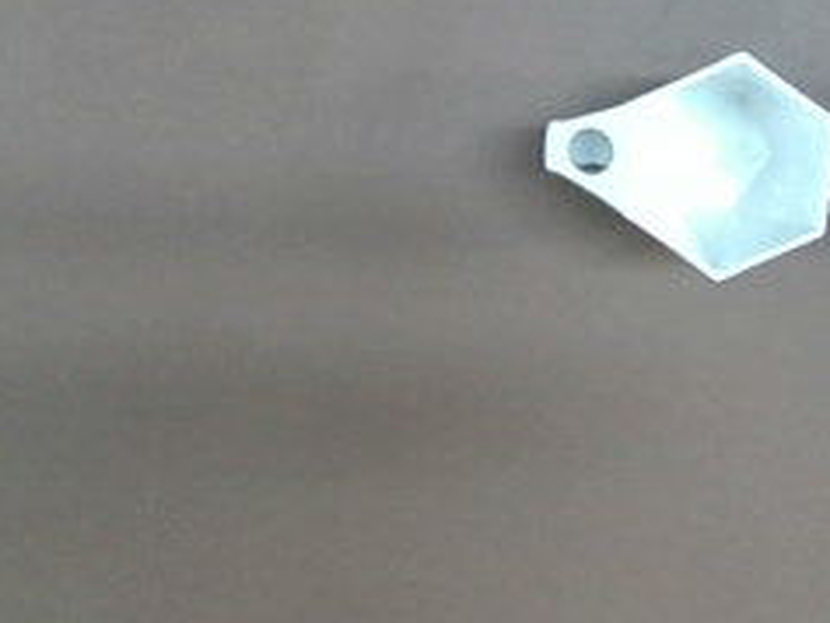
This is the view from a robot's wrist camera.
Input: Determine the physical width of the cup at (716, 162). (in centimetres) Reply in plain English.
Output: In reality, the cup at (716, 162) is 9.7 cm wide.
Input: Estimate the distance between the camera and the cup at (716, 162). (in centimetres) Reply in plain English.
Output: The distance from the camera to the cup at (716, 162) is 57.8 cm.
